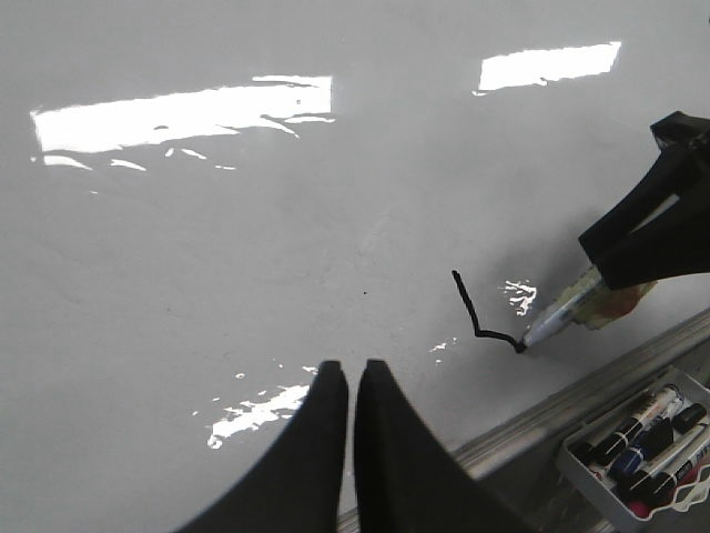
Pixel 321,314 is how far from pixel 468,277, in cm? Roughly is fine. 10 centimeters
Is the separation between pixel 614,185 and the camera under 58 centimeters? Yes
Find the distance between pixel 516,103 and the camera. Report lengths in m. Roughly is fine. 0.37 meters
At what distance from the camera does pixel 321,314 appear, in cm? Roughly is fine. 27 centimeters
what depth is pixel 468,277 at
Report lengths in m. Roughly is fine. 0.32 meters
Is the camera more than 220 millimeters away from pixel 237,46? Yes
